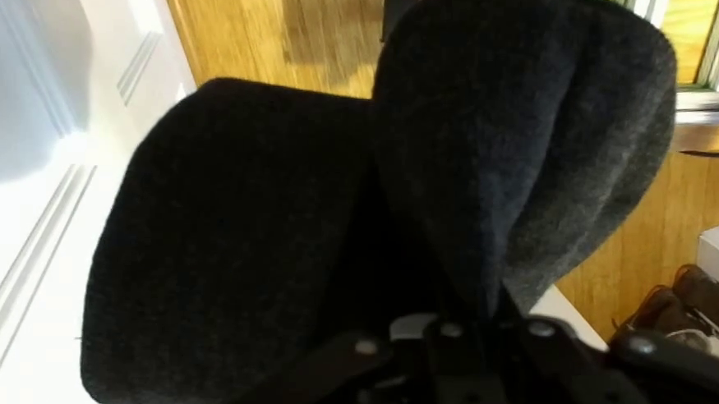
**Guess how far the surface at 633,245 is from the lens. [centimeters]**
187.1 centimeters

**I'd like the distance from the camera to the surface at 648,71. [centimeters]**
14.2 centimeters

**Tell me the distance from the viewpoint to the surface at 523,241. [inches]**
5.9 inches

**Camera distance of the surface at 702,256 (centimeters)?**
192.1 centimeters

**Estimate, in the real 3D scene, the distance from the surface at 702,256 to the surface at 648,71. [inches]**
81.1 inches

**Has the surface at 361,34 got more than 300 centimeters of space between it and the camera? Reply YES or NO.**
NO

